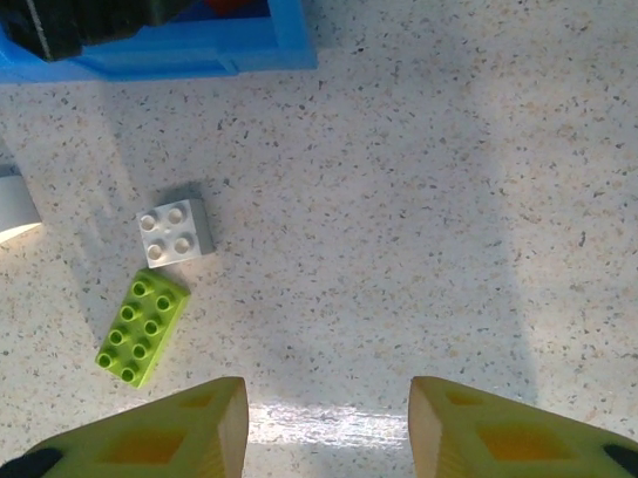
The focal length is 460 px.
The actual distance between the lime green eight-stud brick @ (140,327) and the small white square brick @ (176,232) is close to 6.3 centimetres.
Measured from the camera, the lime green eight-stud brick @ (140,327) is 26.3 centimetres away.
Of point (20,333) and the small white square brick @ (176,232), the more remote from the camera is point (20,333).
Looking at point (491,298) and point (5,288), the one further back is point (5,288).
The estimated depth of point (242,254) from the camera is 26.1 centimetres.
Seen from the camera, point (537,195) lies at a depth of 23.5 centimetres.
